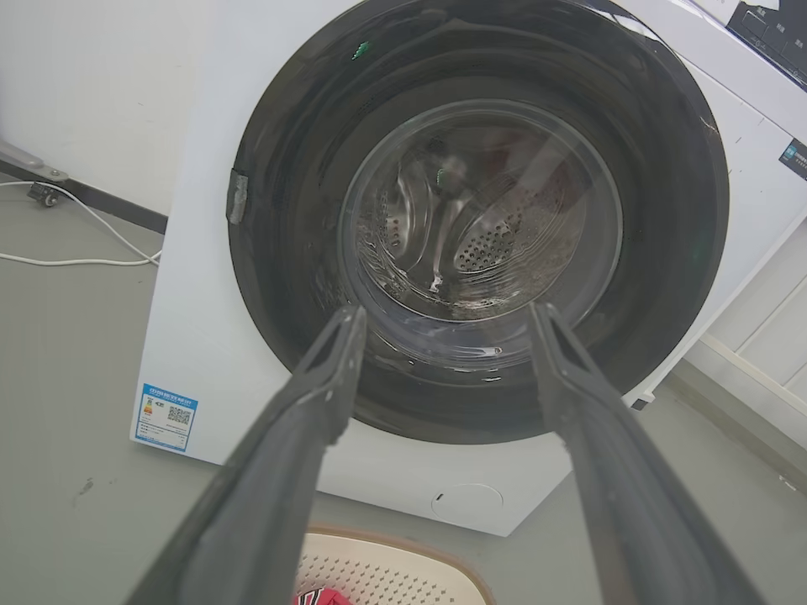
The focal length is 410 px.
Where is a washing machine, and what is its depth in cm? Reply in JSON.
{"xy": [466, 158], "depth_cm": 44.2}
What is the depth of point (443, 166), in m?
0.449
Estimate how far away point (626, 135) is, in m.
0.380
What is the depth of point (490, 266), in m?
0.524
